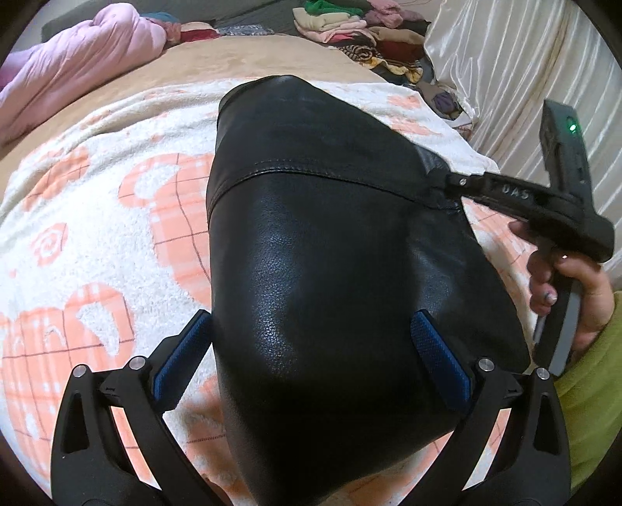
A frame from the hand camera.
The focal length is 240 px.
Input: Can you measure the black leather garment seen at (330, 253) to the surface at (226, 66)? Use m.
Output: 0.713 m
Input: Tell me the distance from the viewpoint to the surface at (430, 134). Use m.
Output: 0.430 m
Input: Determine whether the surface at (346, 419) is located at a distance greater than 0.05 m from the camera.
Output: yes
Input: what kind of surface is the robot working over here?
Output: a bed with a patterned blanket
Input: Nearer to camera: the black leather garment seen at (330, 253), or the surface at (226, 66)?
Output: the black leather garment seen at (330, 253)
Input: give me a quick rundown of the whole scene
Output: A two-jaw gripper with blue pads is positioned at a folded black leather-look item lying on a white and orange patterned blanket. On the right, a hand in a green sleeve holds a black and grey handheld device with a small green light. Piles of folded clothes, a bunched pink cloth and a shiny pale curtain are in the background.
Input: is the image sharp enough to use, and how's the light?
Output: Yes, it's reasonably sharp with soft, even indoor light, though there's a slight wide-angle distortion.
